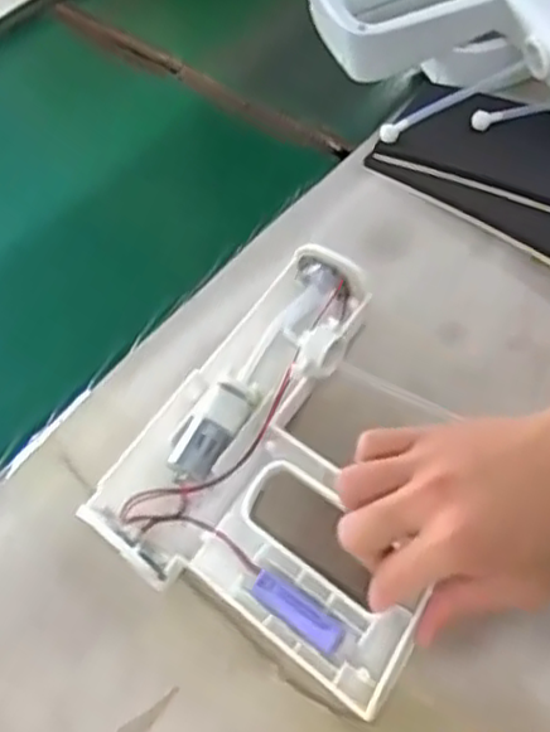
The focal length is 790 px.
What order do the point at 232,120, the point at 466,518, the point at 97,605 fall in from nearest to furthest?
1. the point at 466,518
2. the point at 97,605
3. the point at 232,120

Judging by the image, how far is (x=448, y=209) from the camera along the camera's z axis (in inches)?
21.62

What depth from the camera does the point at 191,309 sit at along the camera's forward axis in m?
0.534

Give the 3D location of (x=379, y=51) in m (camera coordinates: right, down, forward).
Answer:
(0.078, -0.236, 0.566)

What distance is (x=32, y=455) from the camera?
0.502 m

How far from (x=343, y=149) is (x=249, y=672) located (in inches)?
15.28

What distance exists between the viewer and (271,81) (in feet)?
3.055

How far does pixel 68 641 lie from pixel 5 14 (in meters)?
0.619

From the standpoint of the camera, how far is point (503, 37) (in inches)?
22.62

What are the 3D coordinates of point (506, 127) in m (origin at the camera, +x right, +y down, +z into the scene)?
(0.173, -0.177, 0.565)

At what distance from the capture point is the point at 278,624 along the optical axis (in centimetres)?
40.3

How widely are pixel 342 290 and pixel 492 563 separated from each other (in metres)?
0.210

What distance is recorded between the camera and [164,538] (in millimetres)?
465

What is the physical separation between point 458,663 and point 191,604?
141mm

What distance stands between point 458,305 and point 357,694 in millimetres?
248

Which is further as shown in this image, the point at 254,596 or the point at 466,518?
the point at 254,596

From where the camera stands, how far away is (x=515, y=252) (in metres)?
0.526

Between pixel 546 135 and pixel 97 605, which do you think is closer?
pixel 97 605

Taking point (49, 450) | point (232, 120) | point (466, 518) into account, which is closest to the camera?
point (466, 518)

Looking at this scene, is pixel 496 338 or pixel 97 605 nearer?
pixel 97 605

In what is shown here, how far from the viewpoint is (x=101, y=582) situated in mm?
453

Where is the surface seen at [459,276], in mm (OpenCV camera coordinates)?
(126, -61, 532)

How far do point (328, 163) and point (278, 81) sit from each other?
351 millimetres
